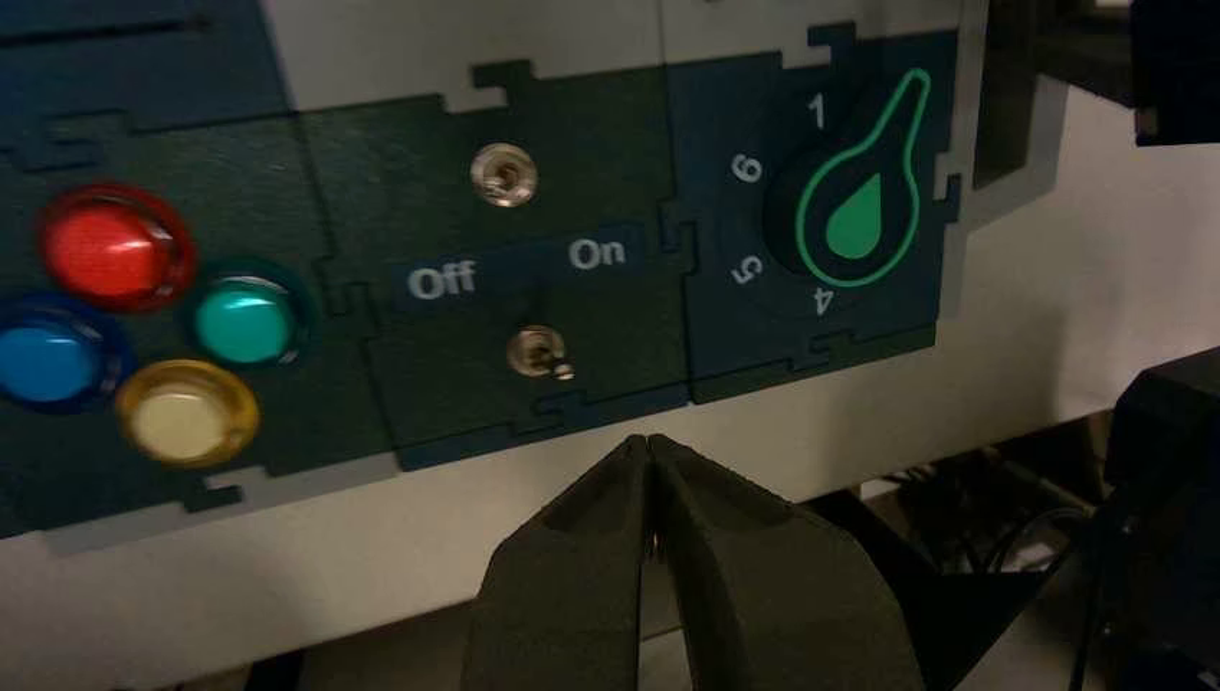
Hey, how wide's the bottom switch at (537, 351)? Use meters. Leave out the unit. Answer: 0.019
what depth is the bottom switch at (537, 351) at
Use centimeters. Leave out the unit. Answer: 19.8
